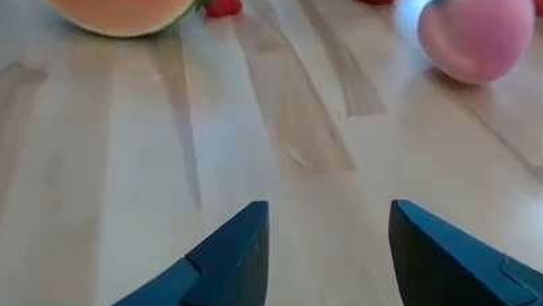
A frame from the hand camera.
point column 197, row 173 vs point column 103, row 297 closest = point column 103, row 297
depth to point column 477, row 83 = 12 inches
estimated depth of point column 116, row 199 = 9 inches
direct distance point column 103, row 297–point column 116, row 199 = 2 inches
